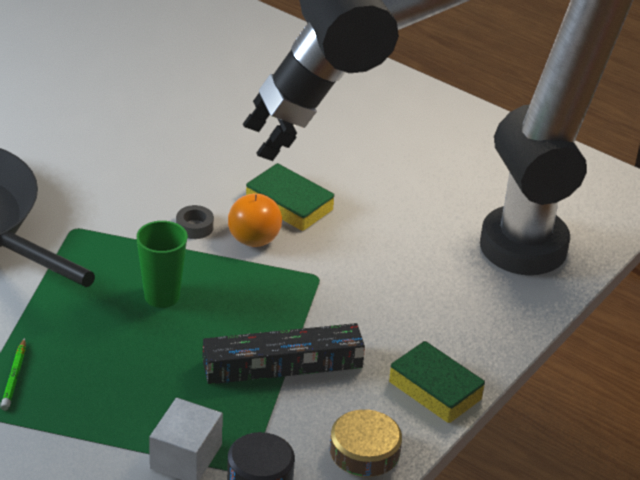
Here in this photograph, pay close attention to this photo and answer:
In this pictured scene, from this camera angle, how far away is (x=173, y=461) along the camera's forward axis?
192.0 cm

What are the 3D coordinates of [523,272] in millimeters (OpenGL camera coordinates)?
(277, -44, -2255)

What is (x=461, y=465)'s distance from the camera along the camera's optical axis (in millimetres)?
2972

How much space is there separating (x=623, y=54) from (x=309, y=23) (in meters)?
2.244

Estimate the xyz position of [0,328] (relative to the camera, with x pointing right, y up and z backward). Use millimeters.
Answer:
(-409, -113, -2119)

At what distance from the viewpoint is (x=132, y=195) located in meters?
2.349

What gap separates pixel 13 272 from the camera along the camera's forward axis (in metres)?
2.205

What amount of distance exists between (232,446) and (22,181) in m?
0.655

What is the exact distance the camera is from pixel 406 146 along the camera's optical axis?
2480mm

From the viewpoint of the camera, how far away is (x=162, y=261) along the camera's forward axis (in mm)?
2105

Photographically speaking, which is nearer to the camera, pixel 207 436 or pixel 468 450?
pixel 207 436

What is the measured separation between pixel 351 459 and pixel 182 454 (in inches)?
7.80

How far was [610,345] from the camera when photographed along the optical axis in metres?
3.244

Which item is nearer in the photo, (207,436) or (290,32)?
(207,436)

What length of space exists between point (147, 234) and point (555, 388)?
1.237 meters

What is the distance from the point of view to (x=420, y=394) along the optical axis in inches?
80.56

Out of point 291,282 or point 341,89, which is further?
point 341,89
